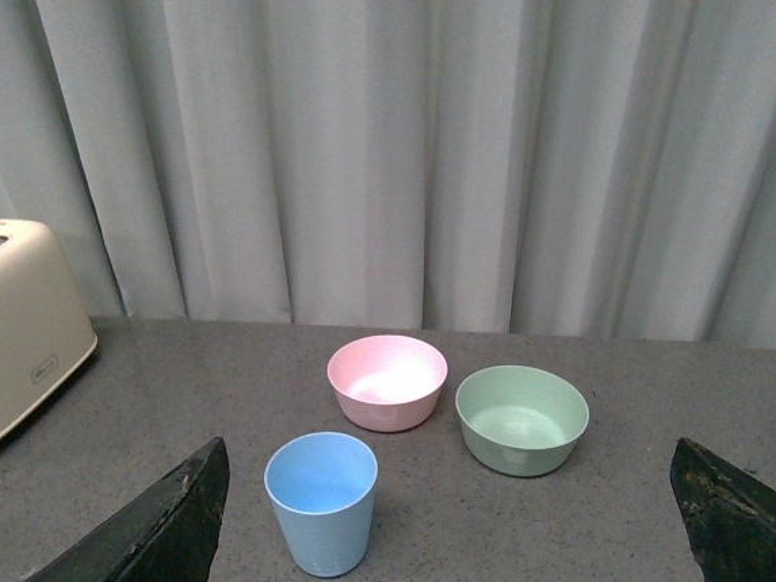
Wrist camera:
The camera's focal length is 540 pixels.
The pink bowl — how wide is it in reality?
112 mm
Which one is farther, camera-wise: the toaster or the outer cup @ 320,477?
the toaster
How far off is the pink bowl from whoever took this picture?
587 mm
